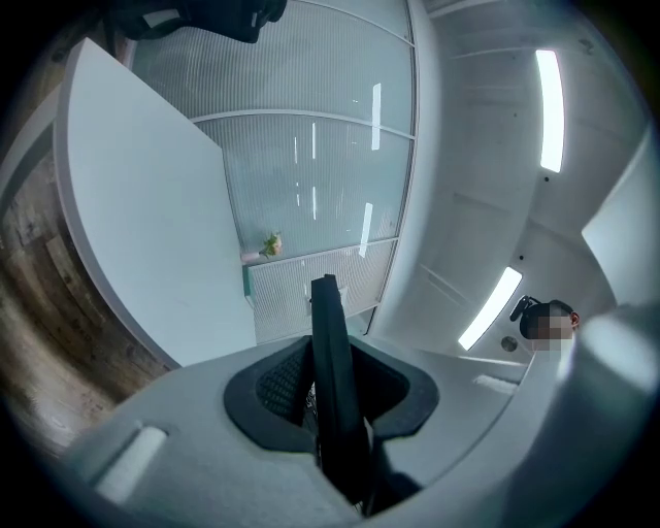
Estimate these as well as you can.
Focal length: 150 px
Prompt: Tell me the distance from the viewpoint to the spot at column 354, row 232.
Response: ~92 centimetres

